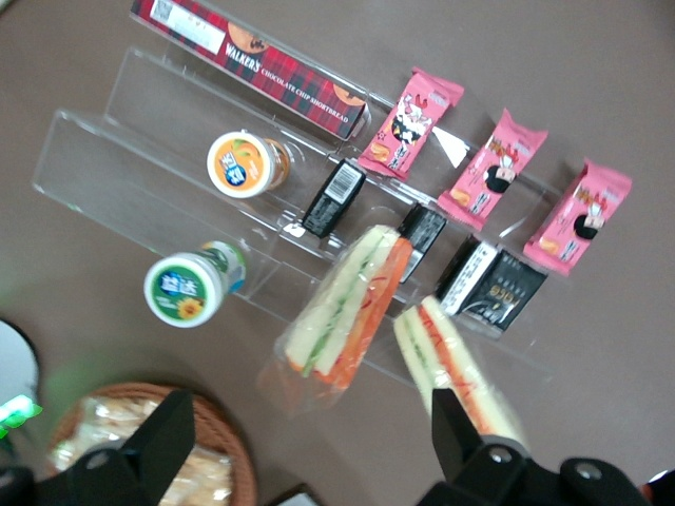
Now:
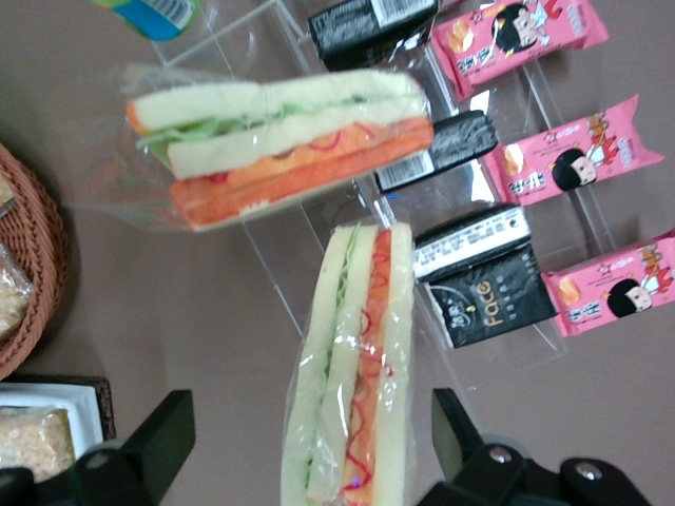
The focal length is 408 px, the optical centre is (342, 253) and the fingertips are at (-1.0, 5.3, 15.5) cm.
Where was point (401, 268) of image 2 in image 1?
[441, 319]
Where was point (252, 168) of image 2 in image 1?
[348, 343]
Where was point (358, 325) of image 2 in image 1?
[442, 371]
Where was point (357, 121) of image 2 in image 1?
[372, 277]
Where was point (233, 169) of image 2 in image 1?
[341, 351]
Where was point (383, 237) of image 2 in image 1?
[421, 311]
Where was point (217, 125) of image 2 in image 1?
[323, 339]
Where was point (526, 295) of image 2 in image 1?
[522, 278]
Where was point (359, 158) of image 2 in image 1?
[386, 293]
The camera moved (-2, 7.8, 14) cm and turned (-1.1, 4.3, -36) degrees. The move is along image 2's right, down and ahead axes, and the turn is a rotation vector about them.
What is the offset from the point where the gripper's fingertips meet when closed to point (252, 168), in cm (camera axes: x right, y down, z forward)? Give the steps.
Same point in image 1: (348, 343)
Lens distortion: small
With the camera's turn undone = (348, 343) rotated by (1.1, -4.3, 36) degrees = (267, 313)
Disparity in y = 313 − 168 = 145 px
Pixels from centre = 313 − 253 = 60 px
Depth = (focal length × move down − pixels from centre × move ahead) ÷ disparity = (408 × 7.8 − 60 × 14) ÷ 145 = (3182.4 − 840) ÷ 145 = 2342.4 ÷ 145 = 16.2 cm
Right of the camera = (x − centre x) × depth ÷ focal length = (252 − 342) × 16.2 ÷ 408 = -3.6 cm
Down from the camera = (y − centre y) × depth ÷ focal length = (168 − 253) × 16.2 ÷ 408 = -3.4 cm
From the fingertips = (right, down, depth) − fingertips = (-3.6, -3.4, 16.2) − (-1.0, 5.3, 15.5) = (-2.6, -8.7, 0.7) cm
Is that point where the fingertips would close? no
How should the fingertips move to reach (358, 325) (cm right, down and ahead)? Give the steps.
Same point in image 1: (442, 371)
Lens distortion: small
With the camera's turn undone = (442, 371) rotated by (1.1, -4.3, 36) degrees = (327, 389)
Disparity in y = 389 − 325 = 64 px
Pixels from centre = 389 − 253 = 136 px
Depth = (focal length × move down − pixels from centre × move ahead) ÷ disparity = (408 × 7.8 − 136 × 14) ÷ 64 = (3182.4 − 1904) ÷ 64 = 1278.4 ÷ 64 = 20.0 cm
Right of the camera = (x − centre x) × depth ÷ focal length = (358 − 342) × 20.0 ÷ 408 = 0.8 cm
Down from the camera = (y − centre y) × depth ÷ focal length = (325 − 253) × 20.0 ÷ 408 = 3.5 cm
From the fingertips = (right, down, depth) − fingertips = (0.8, 3.5, 20.0) − (-1.0, 5.3, 15.5) = (1.8, -1.8, 4.5) cm
Is that point where the fingertips would close? no
